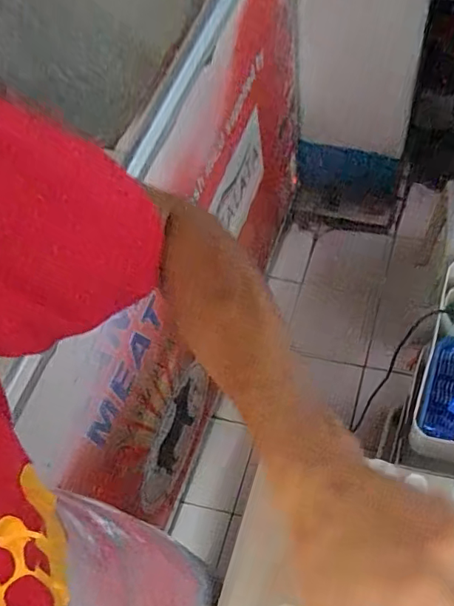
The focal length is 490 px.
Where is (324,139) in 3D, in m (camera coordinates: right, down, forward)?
(0.445, -0.613, 2.335)

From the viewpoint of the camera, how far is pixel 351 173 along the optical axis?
86.98 inches

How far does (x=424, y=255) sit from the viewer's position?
1.912 m

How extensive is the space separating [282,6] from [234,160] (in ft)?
1.595

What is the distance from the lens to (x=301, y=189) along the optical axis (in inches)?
89.49

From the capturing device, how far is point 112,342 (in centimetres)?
97.9

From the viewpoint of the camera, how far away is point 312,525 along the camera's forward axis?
0.717 feet

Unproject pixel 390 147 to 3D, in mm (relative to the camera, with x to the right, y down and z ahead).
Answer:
(688, -566, 2177)

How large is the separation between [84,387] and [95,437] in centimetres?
11.3

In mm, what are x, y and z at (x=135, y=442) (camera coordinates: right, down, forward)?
(-199, 328, 1103)

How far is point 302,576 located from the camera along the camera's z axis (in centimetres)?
20.7

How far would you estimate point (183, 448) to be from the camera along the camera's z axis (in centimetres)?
137.2

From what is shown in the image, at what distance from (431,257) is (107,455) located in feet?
4.710

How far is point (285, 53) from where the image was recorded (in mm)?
1766

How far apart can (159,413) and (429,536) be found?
1062 millimetres

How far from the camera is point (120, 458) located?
1.044m

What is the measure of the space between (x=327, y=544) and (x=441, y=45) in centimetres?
209.1
